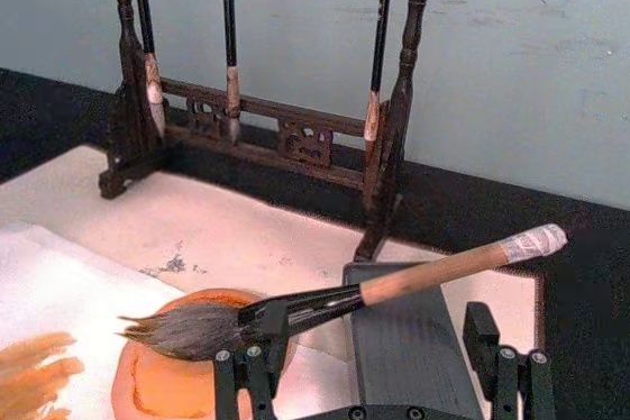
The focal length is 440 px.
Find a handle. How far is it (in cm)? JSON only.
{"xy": [545, 239], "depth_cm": 23.4}
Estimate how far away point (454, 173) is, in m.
0.503
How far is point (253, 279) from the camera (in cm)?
33.7
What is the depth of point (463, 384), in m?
0.219
